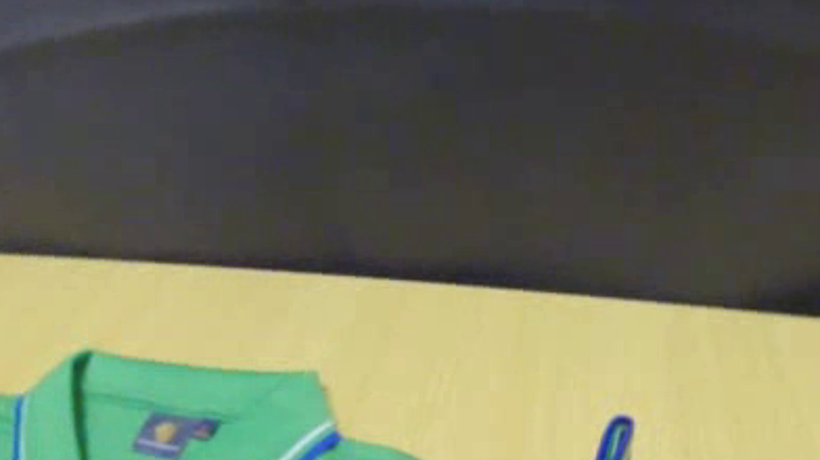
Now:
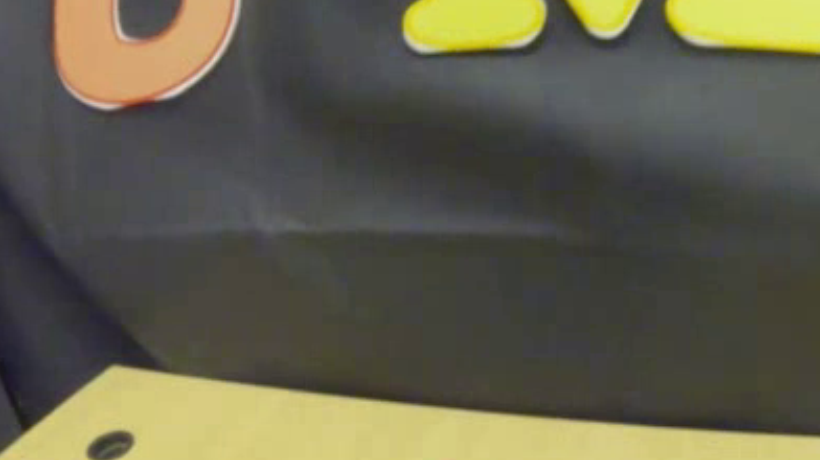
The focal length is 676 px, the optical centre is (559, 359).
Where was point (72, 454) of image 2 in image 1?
out of view
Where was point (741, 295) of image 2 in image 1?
[496, 79]
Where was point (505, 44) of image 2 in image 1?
out of view
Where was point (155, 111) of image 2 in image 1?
out of view
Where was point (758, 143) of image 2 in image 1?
out of view
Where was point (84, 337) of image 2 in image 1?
out of view
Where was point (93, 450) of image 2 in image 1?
out of view
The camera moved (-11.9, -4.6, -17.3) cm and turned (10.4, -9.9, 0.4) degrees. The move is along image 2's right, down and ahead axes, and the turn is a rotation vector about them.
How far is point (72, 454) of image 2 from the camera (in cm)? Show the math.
Match in image 1: out of view, so can't triangulate
Estimated depth ≈ 53.5 cm
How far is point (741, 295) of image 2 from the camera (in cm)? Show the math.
Match in image 1: (496, 79)
Lens distortion: too large to triangulate
Estimated depth ≈ 51.7 cm
